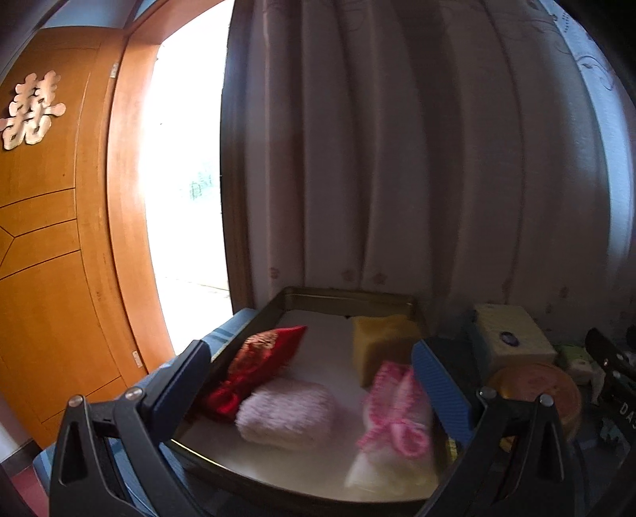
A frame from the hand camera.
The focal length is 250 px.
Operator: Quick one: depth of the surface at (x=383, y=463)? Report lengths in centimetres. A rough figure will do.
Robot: It's 10cm away.
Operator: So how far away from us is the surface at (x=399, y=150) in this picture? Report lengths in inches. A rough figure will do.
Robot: That's 9in.
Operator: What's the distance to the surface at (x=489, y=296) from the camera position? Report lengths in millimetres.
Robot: I'd say 271mm.
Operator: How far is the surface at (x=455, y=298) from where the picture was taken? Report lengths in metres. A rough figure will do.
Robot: About 0.29m from the camera.
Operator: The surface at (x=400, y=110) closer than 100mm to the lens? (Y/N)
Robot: N
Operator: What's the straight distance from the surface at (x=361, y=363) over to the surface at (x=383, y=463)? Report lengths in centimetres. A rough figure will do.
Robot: I'd say 11cm.
